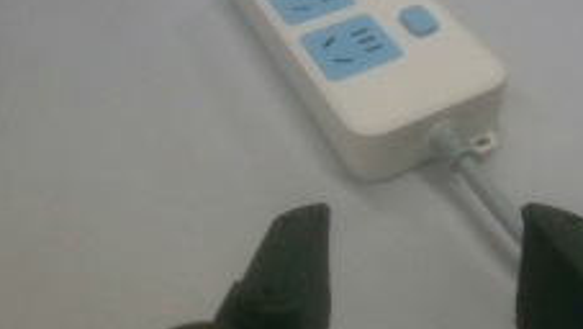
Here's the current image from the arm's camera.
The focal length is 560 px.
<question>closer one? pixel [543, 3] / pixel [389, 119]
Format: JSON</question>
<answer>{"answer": "pixel [389, 119]"}</answer>
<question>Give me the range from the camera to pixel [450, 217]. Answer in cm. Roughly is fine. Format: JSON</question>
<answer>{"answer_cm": 21}</answer>
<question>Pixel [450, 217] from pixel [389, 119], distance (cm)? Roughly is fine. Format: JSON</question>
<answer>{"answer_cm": 4}</answer>
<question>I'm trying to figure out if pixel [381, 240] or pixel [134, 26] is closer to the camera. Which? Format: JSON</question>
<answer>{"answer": "pixel [381, 240]"}</answer>
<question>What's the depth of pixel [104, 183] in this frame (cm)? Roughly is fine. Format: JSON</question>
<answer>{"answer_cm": 25}</answer>
